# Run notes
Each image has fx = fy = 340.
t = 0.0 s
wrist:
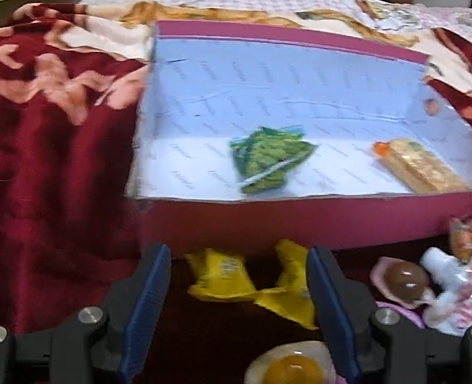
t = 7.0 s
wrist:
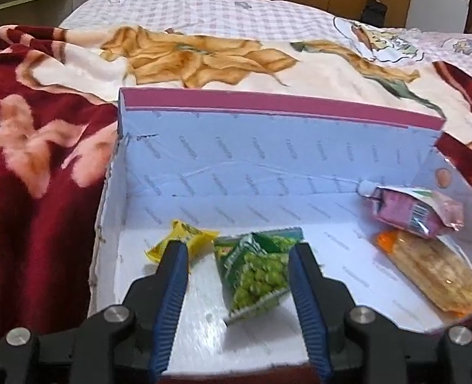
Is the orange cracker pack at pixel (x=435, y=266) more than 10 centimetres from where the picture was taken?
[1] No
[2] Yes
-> 2
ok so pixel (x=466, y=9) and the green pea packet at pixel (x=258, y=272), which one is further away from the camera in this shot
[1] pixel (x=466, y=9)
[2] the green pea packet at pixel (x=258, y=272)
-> 1
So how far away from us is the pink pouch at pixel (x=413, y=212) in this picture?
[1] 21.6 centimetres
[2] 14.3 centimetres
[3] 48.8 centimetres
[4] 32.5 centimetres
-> 1
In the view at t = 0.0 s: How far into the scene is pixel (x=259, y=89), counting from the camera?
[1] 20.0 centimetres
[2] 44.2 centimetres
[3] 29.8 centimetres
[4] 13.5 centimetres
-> 3
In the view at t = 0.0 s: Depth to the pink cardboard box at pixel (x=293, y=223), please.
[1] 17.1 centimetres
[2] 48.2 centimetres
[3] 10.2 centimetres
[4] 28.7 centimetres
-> 1
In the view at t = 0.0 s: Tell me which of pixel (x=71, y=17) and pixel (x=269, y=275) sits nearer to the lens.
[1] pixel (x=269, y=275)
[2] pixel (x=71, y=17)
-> 1
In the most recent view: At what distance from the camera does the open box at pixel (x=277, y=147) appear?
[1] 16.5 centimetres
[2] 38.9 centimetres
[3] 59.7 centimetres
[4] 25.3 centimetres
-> 4
